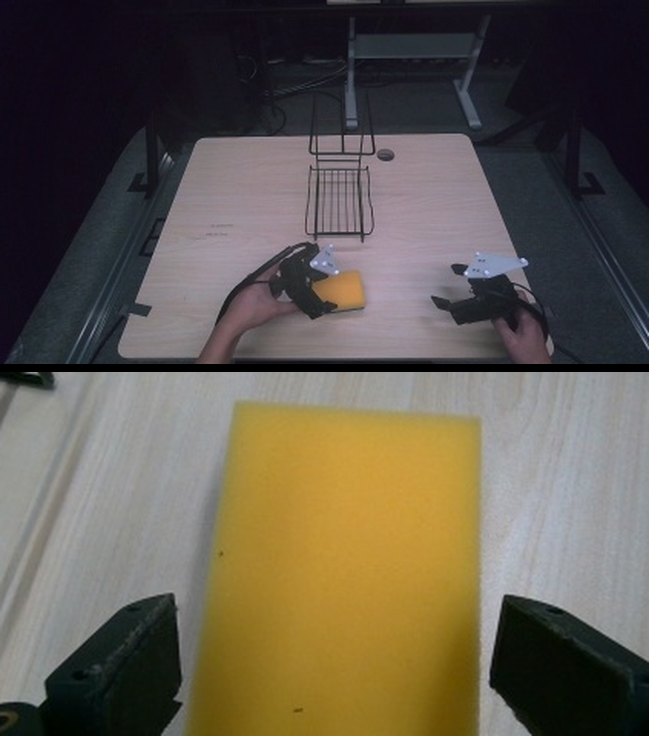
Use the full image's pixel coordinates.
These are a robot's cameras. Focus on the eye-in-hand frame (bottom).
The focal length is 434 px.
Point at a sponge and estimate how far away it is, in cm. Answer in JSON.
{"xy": [339, 613], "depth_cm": 10.8}
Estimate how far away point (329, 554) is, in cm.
11.1
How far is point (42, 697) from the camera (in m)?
0.137
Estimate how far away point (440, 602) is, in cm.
10.8
